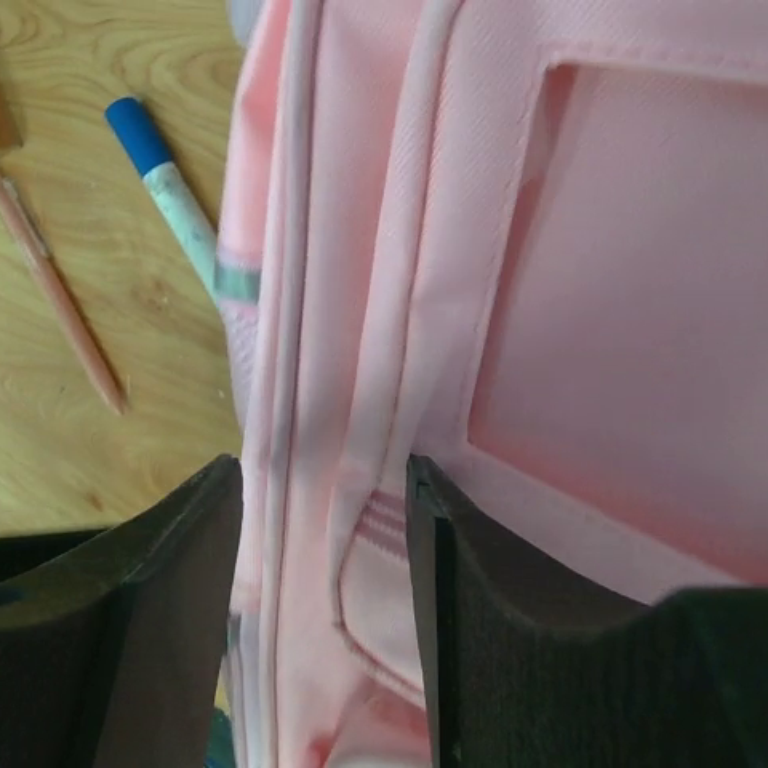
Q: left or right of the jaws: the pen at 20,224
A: left
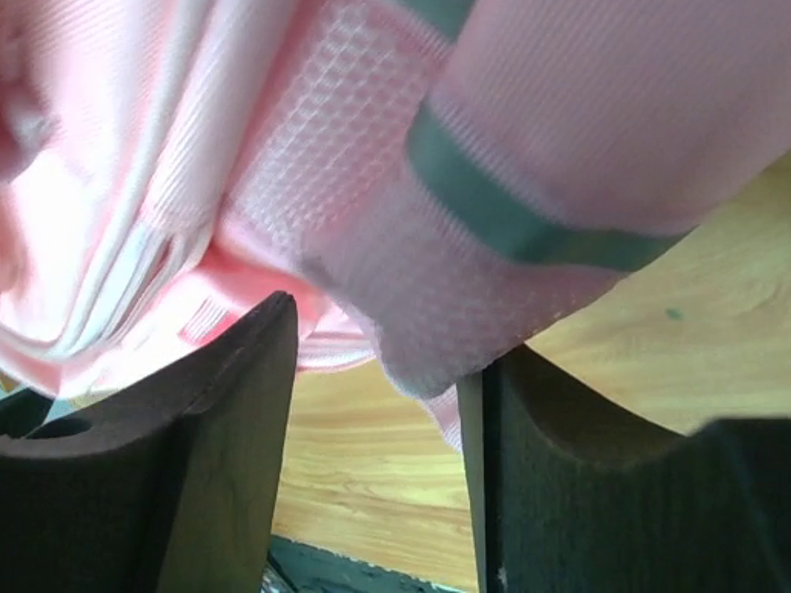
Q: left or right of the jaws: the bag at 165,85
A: left
